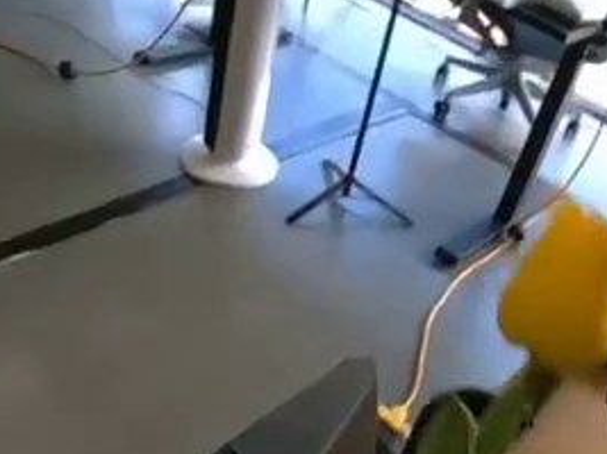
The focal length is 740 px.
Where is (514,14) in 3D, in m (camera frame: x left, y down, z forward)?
(-0.532, -0.533, 1.806)

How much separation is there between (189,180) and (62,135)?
1.332 feet

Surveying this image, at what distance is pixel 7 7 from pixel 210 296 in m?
1.680

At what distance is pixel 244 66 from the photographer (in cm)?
212.9

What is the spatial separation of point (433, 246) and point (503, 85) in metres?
1.107

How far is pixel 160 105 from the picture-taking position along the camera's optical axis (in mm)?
2576

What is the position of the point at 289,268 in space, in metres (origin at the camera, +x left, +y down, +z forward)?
(0.029, 0.114, 1.998)

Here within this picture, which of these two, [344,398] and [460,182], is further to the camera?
[460,182]

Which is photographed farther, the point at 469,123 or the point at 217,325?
the point at 469,123

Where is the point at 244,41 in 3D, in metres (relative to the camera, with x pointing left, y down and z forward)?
(0.152, -0.507, 2.092)

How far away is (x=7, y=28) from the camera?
2804 millimetres

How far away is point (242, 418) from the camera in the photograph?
157.2 centimetres

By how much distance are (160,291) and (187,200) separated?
1.300 feet

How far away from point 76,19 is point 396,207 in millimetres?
1492

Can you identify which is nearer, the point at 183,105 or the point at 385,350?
the point at 385,350

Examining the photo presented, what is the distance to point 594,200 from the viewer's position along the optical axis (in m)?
2.574

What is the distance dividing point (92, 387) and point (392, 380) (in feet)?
2.156

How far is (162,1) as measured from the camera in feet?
10.758

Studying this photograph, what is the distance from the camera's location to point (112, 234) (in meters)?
1.987

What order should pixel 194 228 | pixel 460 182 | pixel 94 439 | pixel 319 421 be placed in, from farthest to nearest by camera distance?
pixel 460 182 → pixel 194 228 → pixel 94 439 → pixel 319 421

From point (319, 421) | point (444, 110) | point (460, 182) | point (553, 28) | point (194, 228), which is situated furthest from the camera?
point (444, 110)

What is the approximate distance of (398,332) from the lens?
6.122 feet

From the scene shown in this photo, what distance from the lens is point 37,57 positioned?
267.9cm
